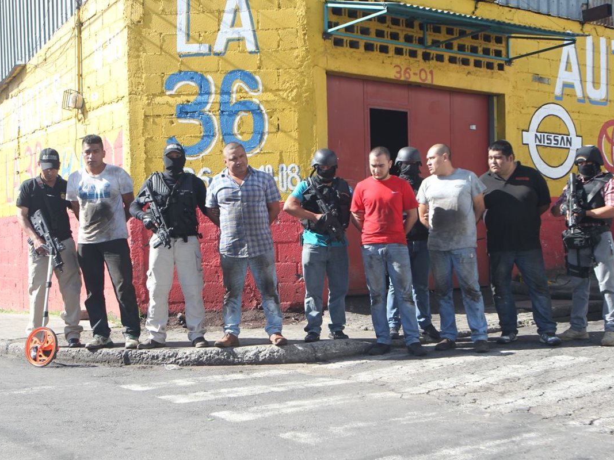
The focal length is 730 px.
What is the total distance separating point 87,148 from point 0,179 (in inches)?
311

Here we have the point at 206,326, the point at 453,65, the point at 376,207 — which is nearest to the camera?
the point at 376,207

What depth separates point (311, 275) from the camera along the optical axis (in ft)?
23.8

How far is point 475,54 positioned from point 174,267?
19.3 feet

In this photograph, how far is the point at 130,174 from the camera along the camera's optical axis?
29.6 feet

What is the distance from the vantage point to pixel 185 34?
919 cm

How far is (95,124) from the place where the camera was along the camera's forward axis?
10.0 metres

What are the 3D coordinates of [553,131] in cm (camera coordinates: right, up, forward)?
(397, 158, 1170)

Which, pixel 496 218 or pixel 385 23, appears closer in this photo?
pixel 496 218

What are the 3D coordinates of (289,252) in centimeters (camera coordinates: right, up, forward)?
(-22, -29, 924)

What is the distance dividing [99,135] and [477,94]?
5.61m

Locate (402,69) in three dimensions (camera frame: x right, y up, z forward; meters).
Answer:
(1.33, 2.23, 10.13)

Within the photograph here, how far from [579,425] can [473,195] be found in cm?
298

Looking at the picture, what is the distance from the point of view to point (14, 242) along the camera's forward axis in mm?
13154

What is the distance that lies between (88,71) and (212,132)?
239 centimetres

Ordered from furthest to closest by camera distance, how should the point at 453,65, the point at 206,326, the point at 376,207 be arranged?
1. the point at 453,65
2. the point at 206,326
3. the point at 376,207

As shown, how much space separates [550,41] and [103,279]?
8.10 m

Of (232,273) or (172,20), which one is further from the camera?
(172,20)

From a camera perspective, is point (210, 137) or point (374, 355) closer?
point (374, 355)

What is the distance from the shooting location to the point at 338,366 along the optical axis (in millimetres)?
6664

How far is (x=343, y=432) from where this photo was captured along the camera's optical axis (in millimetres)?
4395

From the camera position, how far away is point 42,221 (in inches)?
288

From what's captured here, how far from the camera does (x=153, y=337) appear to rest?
716cm
